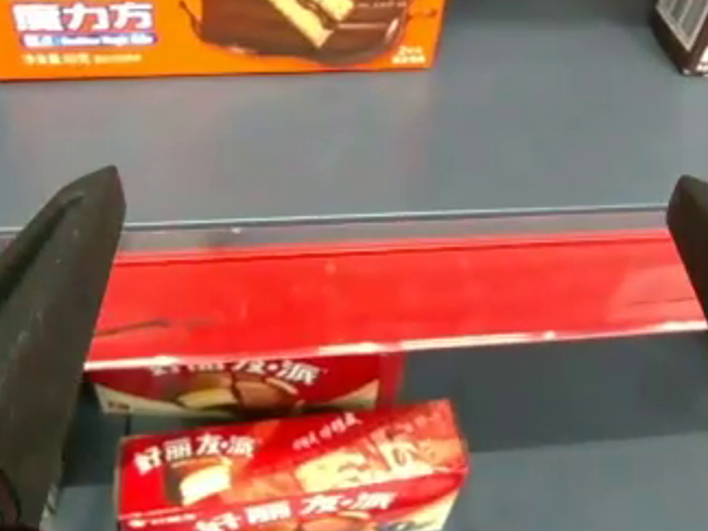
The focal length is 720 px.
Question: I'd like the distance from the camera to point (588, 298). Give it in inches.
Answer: The camera is 10 in from point (588, 298).

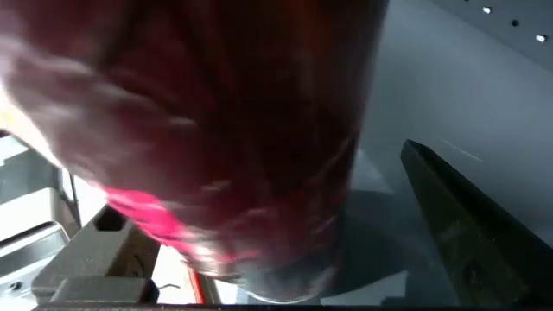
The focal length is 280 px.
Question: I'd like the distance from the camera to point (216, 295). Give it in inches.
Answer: The camera is 7 in from point (216, 295).

